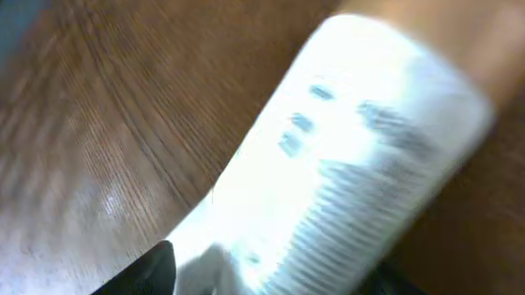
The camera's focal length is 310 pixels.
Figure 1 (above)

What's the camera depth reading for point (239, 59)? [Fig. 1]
About 5.9 inches from the camera.

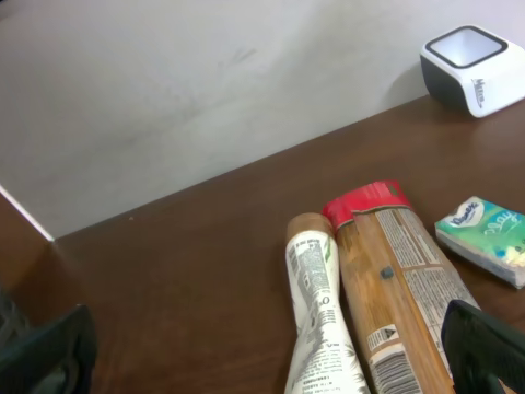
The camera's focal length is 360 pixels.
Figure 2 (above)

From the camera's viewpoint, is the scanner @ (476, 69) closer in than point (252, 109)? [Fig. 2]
Yes

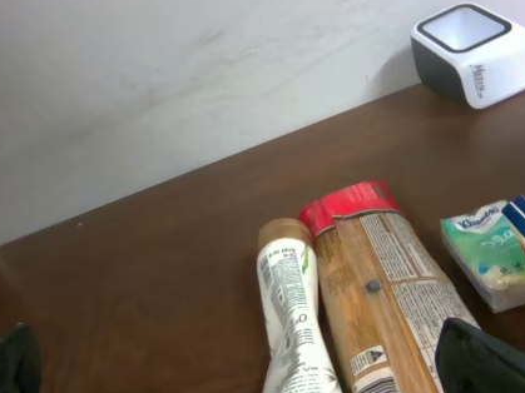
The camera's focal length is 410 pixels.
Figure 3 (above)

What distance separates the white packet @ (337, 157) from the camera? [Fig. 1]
I'd estimate 2.5 inches.

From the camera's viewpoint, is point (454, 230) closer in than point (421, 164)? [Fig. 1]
No

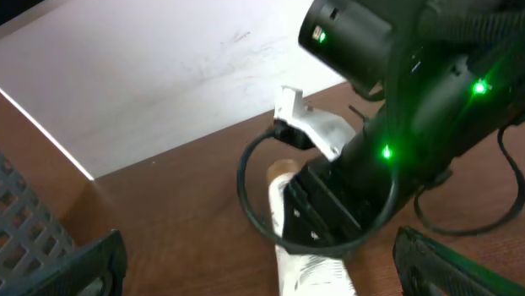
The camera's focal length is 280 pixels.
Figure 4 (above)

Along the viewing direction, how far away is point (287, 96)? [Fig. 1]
About 2.8 inches from the camera.

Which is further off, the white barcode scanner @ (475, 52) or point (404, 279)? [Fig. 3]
The white barcode scanner @ (475, 52) is more distant.

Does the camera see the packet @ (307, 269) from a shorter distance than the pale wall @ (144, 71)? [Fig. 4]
Yes

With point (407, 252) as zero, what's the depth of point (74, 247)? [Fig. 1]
Roughly 2.6 inches farther from the camera.

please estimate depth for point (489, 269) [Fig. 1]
About 3.5 inches from the camera.

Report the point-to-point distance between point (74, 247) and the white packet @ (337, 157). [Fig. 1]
roughly 6.4 inches

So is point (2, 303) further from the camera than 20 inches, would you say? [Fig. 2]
No

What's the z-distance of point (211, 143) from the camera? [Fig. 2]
I'd estimate 24.5 inches.

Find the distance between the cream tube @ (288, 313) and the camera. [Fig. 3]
The cream tube @ (288, 313) sits about 10.5 inches away.

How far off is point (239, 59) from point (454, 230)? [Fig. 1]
Best guess: 4.5 inches.

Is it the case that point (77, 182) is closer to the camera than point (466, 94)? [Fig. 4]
No

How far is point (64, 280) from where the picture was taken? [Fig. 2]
Looks like 22.3 inches.

